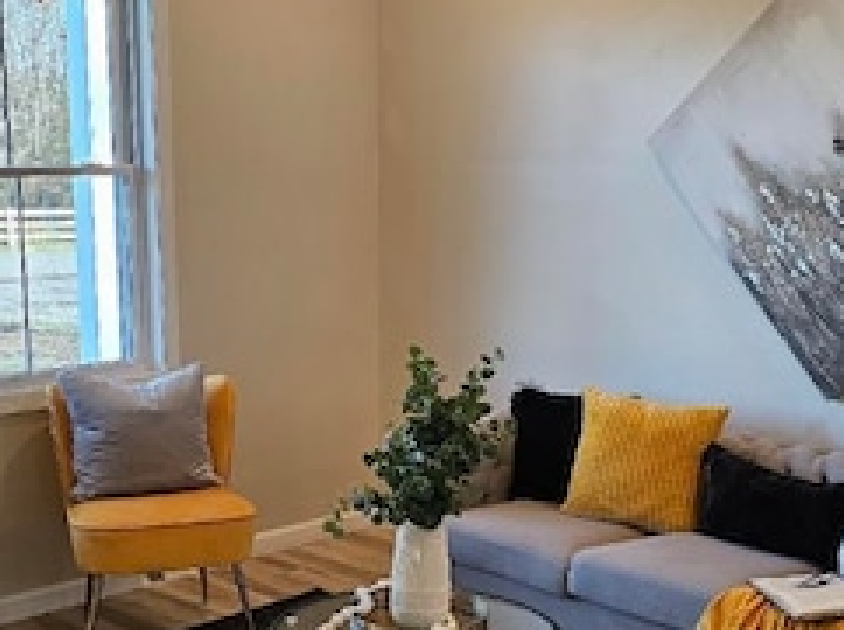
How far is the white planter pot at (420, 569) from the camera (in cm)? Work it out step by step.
Edge pixels: (420, 526), (420, 628)
Actual span ~ 22.7 cm
Span in pixels = 628 - 526 = 102 px
Focal length ~ 1450 px
Depth = focal length * actual span / span in pixels = 1450 * 22.7 / 102 = 322.7 cm
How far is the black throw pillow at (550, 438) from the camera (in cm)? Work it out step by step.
Edge pixels: (548, 389), (535, 500)
Actual span ~ 35.1 cm
Span in pixels = sqrt((548 - 535)**2 + (500 - 389)**2) = 112 px
Depth = focal length * actual span / span in pixels = 1450 * 35.1 / 112 = 454.4 cm
